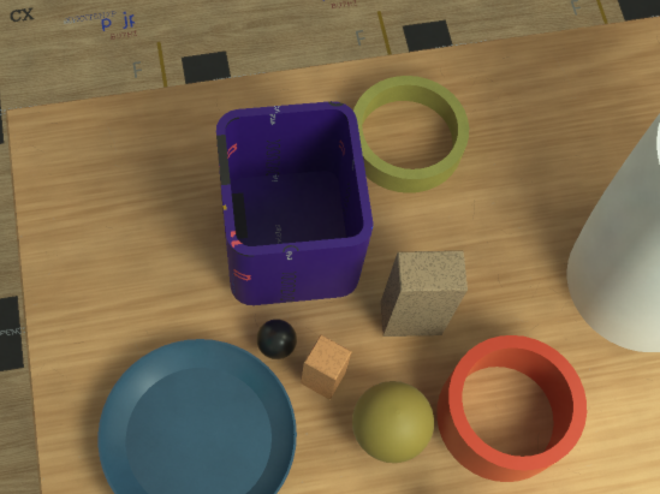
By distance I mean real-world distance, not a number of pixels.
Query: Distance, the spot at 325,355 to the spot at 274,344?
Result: 48 mm.
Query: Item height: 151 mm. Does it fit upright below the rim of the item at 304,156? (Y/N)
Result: N.
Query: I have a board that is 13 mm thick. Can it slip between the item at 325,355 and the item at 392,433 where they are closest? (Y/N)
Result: Y.
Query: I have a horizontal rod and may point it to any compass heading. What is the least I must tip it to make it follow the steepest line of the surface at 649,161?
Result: 90 degrees.
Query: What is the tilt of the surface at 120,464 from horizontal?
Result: 39 degrees.
